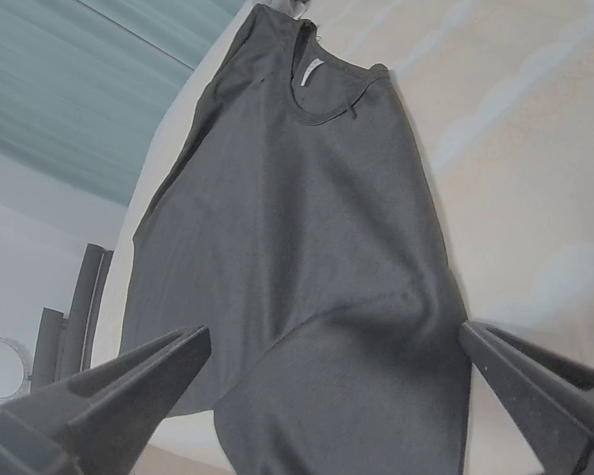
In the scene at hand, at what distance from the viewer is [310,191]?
0.590ft

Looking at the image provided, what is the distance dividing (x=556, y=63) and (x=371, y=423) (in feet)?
0.574

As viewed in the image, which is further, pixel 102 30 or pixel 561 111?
pixel 102 30

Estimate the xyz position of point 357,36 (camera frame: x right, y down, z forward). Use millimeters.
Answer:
(51, -175, 198)

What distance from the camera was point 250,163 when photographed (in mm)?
264

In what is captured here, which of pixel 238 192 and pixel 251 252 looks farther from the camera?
pixel 238 192

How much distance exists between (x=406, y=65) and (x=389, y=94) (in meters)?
0.028

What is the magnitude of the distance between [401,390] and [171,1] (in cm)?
180.4

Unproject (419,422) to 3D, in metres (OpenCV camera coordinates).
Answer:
(0.043, 0.070, 0.087)

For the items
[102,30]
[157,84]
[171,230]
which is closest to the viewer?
[171,230]

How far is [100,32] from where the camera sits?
3.781 ft

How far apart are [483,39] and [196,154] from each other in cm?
42.6

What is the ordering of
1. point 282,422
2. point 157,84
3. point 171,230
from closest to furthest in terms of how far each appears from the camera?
point 282,422 < point 171,230 < point 157,84

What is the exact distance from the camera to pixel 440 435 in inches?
3.19

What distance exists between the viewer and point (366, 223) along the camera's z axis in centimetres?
13.5

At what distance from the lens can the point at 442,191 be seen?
11.1 centimetres

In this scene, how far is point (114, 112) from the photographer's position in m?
1.639

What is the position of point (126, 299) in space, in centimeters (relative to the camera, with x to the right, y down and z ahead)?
(-38.2, 14.7, 57.3)

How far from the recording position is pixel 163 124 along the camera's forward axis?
4.082 feet

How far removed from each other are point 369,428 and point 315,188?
135 mm

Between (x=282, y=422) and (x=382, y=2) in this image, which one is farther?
(x=382, y=2)

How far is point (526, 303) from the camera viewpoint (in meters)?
0.075

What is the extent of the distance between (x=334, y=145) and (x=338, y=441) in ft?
0.544
